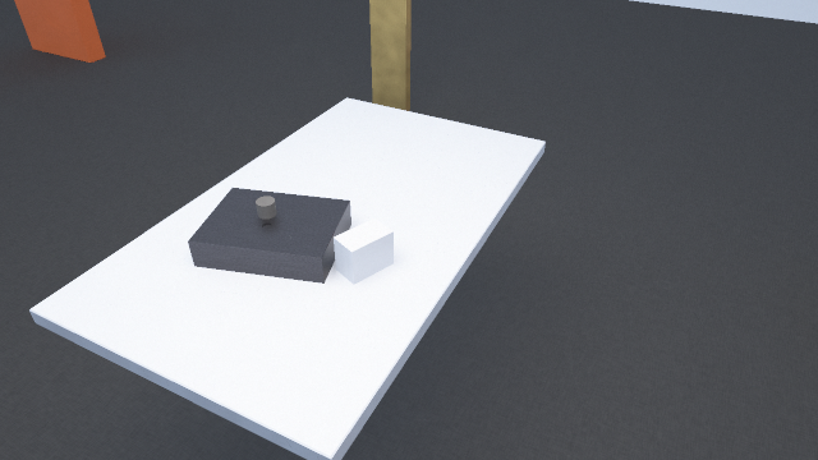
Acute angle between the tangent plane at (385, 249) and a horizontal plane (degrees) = 90 deg
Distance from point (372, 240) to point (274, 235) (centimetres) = 15.8 cm
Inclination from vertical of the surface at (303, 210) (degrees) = 90 deg
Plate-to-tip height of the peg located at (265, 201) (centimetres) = 2.5 cm
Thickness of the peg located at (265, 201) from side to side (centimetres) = 3.0 cm
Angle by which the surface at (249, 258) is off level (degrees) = 90 deg
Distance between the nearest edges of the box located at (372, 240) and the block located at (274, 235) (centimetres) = 0.9 cm
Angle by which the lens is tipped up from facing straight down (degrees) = 54 deg
